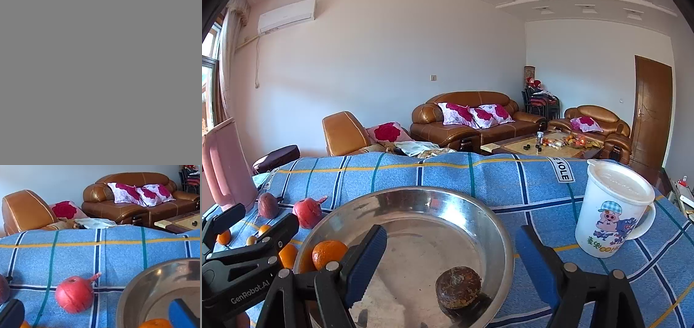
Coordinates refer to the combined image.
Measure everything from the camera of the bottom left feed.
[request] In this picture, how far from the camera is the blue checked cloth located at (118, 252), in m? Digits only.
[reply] 0.28
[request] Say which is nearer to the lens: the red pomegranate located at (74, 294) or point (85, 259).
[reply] red pomegranate located at (74, 294)
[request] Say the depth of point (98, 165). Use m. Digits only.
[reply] 2.62
